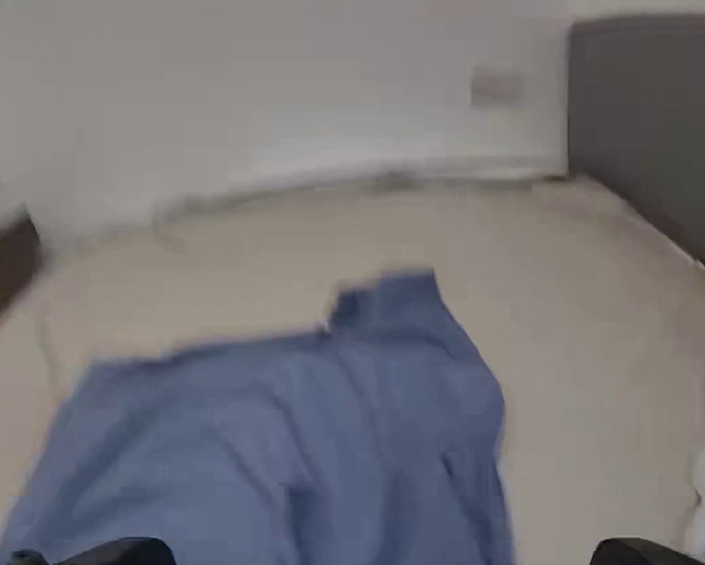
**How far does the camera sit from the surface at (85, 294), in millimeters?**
1039 millimeters.

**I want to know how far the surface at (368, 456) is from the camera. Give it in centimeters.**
38.5 centimeters.

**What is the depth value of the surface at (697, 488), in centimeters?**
25.0 centimeters.

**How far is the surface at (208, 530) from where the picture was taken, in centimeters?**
33.6 centimeters.

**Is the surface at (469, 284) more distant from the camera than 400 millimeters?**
Yes.

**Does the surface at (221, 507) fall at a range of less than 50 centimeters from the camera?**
Yes.

